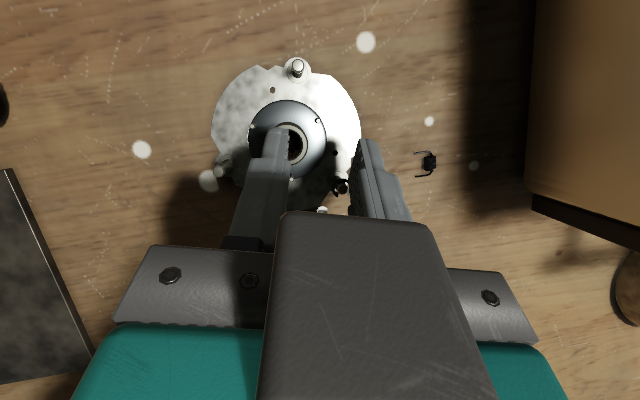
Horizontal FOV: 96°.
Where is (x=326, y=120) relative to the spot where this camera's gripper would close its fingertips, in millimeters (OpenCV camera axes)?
(4, -29, 35)

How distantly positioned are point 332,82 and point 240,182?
90mm

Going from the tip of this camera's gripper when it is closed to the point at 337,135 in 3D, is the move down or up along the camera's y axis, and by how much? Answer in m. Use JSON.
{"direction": "up", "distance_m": 0.020}

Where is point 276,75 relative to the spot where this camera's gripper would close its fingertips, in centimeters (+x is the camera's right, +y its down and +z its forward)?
(-2.7, -5.4, 2.5)

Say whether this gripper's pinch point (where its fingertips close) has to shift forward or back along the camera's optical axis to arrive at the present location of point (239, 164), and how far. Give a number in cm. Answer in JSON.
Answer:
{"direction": "forward", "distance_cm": 3.8}

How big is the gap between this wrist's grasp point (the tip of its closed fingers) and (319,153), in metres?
0.040

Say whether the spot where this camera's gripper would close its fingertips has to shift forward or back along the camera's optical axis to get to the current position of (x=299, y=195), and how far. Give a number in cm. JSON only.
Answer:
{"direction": "forward", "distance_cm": 4.8}

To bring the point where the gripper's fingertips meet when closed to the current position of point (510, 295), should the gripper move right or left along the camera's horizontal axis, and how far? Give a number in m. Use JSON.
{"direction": "right", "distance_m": 0.050}

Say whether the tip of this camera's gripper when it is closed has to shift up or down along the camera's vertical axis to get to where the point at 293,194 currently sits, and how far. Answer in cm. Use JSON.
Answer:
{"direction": "down", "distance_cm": 2.0}

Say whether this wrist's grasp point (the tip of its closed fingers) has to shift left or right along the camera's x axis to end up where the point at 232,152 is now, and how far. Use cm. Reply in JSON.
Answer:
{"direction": "left", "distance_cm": 5.8}

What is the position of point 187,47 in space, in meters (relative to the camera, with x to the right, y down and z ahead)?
(-0.081, -0.093, 0.176)

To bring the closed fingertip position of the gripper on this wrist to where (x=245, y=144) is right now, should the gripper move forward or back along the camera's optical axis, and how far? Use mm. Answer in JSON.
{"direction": "forward", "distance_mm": 35}

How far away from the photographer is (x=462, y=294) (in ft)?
0.242

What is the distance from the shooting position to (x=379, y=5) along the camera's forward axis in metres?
0.180

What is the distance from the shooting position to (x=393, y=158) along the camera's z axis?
208 millimetres

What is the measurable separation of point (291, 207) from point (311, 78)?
0.285 ft

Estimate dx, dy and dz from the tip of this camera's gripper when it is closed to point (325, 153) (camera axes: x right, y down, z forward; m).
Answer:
(0.004, -0.008, 0.041)

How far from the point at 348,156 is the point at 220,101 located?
0.090 metres

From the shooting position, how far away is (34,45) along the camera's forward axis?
0.169m

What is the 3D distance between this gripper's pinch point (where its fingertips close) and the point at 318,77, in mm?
60
